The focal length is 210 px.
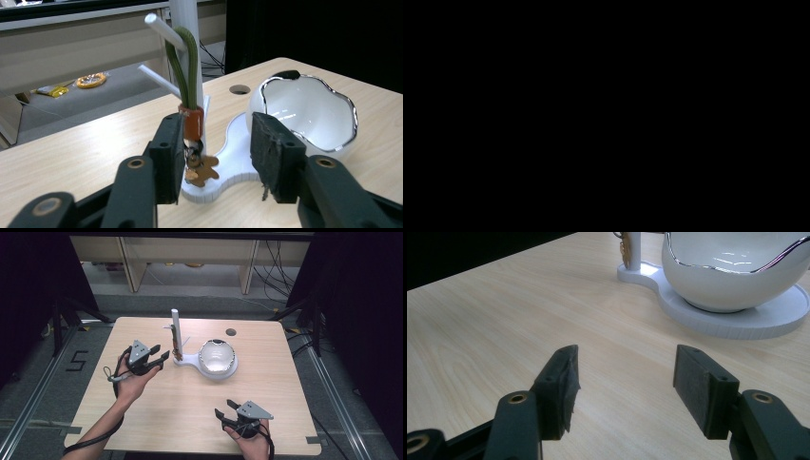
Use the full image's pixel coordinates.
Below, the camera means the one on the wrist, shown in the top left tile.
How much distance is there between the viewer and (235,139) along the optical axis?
1.070 ft

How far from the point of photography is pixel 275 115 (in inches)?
12.45

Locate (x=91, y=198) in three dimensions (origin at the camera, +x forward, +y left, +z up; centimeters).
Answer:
(6.2, 3.3, -2.6)

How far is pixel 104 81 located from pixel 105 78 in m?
0.052

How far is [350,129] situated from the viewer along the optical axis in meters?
0.252

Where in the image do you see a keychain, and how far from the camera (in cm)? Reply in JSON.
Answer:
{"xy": [190, 118], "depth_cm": 18.1}

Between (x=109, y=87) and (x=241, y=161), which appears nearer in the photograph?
(x=241, y=161)

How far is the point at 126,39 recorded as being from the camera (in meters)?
1.462

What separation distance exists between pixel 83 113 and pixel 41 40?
611 millimetres

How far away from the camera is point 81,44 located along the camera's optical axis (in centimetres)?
131.2

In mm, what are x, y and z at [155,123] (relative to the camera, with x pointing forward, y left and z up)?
(395, 88, -19)

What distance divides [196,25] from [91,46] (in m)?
1.449

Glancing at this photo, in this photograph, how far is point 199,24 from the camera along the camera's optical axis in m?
1.715

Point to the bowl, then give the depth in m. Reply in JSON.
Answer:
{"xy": [308, 114], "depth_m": 0.314}

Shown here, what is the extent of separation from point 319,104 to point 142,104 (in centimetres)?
33.9

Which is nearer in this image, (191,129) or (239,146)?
(191,129)

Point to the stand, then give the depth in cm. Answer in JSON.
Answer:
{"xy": [187, 19], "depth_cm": 15.1}

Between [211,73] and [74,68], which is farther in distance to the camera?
[211,73]

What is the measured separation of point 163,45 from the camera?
1640 millimetres

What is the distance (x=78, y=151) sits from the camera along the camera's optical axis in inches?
13.44
